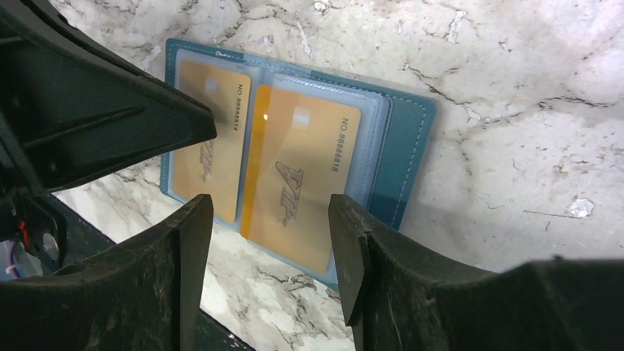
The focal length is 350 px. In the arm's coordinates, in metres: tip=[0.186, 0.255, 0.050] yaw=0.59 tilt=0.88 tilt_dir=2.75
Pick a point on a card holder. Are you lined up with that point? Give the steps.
Card holder: at (329, 135)
Going straight down, the gripper lands at: (305, 186)
Gap right in the image ≈ 0.013 m
Gap up in the image ≈ 0.026 m
Image right, in the arm's axes = (cos(yaw), sin(yaw)) = (cos(0.59), sin(0.59)) = (0.831, 0.556)
Image up, in the arm's axes = (-sin(yaw), cos(yaw)) = (-0.556, 0.831)
Move = gap right · image right + gap up · image up = 0.013 · (0.831, 0.556) + 0.026 · (-0.556, 0.831) = (-0.004, 0.029) m
Goal = tip + move = (0.186, 0.255) + (-0.004, 0.029) = (0.182, 0.284) m
Distance to move = √((-0.004)² + 0.029²) = 0.029 m
Lined up (within 0.02 m)? 0.029 ≥ 0.02, so no
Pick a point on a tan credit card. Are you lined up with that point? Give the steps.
Tan credit card: at (305, 126)
Going straight down, the gripper lands at: (305, 186)
Gap right in the image ≈ 0.001 m
Gap up in the image ≈ 0.030 m
Image right, in the arm's axes = (cos(yaw), sin(yaw)) = (cos(0.59), sin(0.59)) = (0.831, 0.556)
Image up, in the arm's axes = (-sin(yaw), cos(yaw)) = (-0.556, 0.831)
Move = gap right · image right + gap up · image up = 0.001 · (0.831, 0.556) + 0.030 · (-0.556, 0.831) = (-0.016, 0.025) m
Goal = tip + move = (0.186, 0.255) + (-0.016, 0.025) = (0.170, 0.280) m
Distance to move = √((-0.016)² + 0.025²) = 0.030 m
Lined up (within 0.02 m)? 0.030 ≥ 0.02, so no
